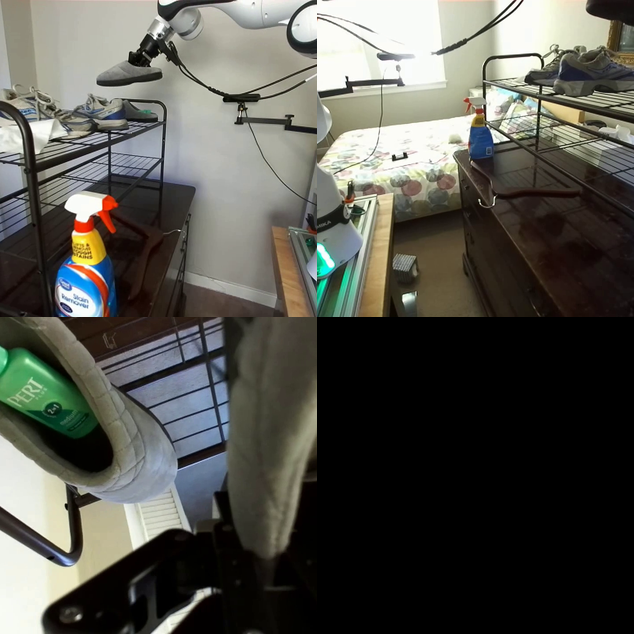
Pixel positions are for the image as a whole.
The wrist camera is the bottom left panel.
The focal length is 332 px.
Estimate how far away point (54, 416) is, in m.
0.24
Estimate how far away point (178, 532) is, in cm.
12.1
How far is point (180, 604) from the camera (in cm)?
12.0
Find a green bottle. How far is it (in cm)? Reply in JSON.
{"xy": [39, 393], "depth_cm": 22.4}
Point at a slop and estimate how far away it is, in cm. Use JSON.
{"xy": [266, 422], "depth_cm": 9.7}
